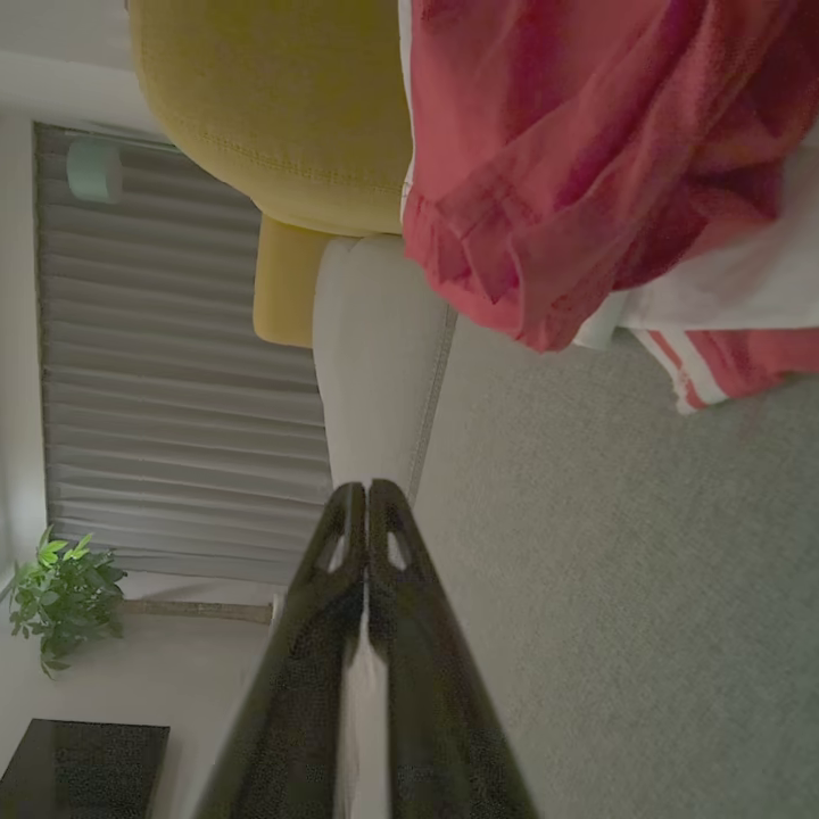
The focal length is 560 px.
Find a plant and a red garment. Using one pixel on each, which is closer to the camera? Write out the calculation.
Plant: pixel (65, 587), depth ≈ 339.1 cm
Red garment: pixel (611, 115), depth ≈ 12.0 cm
Compare the depths: 12.0 < 339.1
Closer: red garment
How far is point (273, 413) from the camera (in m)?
4.033
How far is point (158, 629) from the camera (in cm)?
377.9
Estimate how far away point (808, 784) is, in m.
0.125
